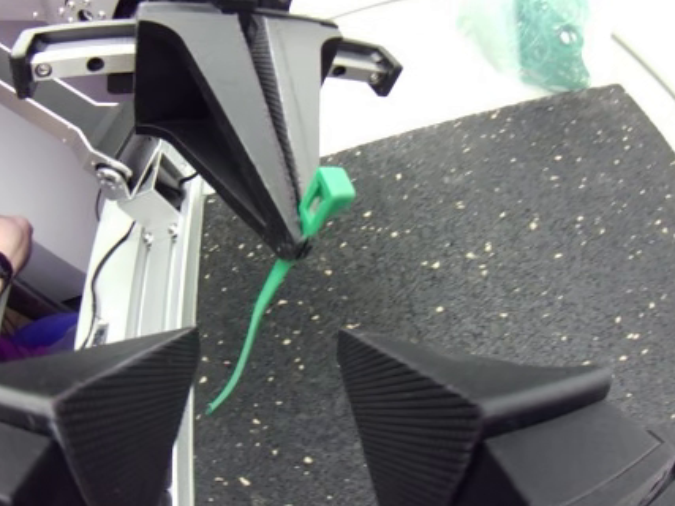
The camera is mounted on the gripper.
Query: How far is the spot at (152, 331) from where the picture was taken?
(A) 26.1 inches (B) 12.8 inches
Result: B
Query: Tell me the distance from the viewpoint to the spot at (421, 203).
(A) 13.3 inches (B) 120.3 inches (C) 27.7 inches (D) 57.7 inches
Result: A
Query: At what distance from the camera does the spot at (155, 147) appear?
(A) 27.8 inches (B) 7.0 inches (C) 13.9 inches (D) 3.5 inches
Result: C
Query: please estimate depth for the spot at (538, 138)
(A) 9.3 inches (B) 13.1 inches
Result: B
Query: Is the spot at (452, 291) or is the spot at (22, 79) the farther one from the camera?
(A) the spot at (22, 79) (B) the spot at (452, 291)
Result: B
